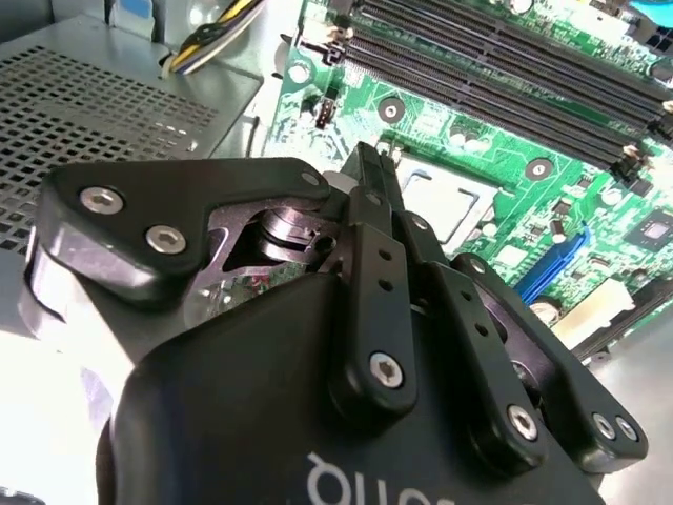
From where the camera stands, is the spot at pixel (109,139) or the spot at pixel (523,456) closer? Answer: spot at pixel (523,456)
Work out how far the spot at pixel (251,114) is from the spot at pixel (523,456). Use meters. Leave out the unit. Answer: 0.184
What is the distance between the camera and the socket at (452,201)? Use meters. Leave out the unit. Answer: 0.207
camera distance: the spot at pixel (549,318) less than the spot at pixel (486,217)? Write 1 for yes and 0 for no. Answer: 0
Tell me if the spot at pixel (641,276) is nearer to the camera than 0.4m. Write 1 for yes and 0 for no. Answer: 1
Is the spot at pixel (251,114) or is the spot at pixel (307,411) the farther one from the camera? Answer: spot at pixel (251,114)
